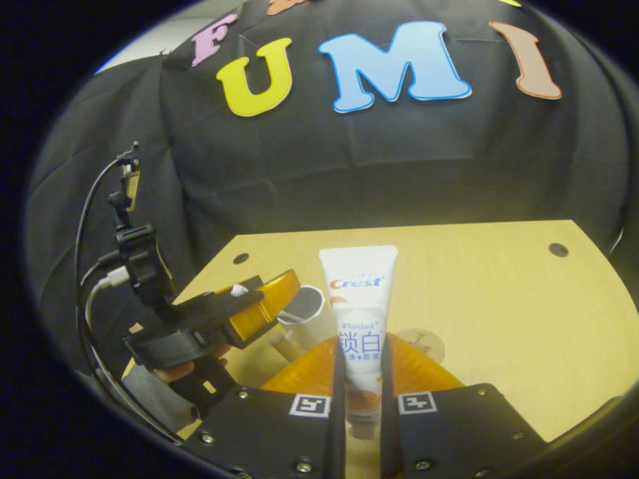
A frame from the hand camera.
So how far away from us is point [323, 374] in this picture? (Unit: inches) 3.7 inches
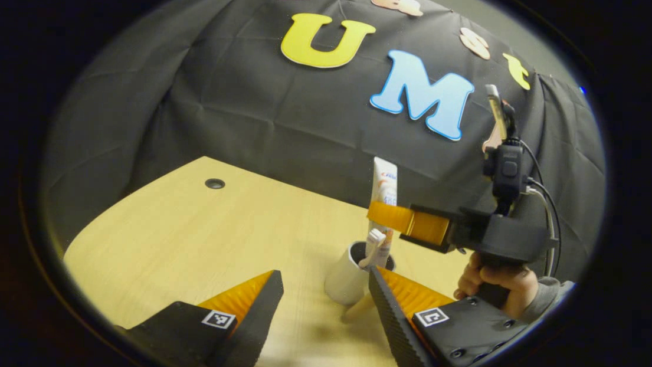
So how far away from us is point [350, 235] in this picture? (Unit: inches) 18.4 inches
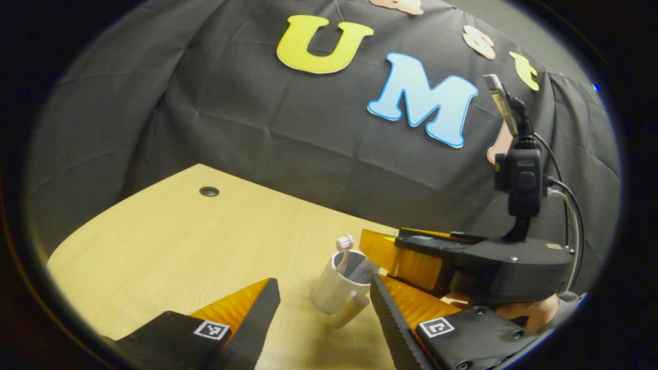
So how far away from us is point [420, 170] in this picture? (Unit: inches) 26.8 inches
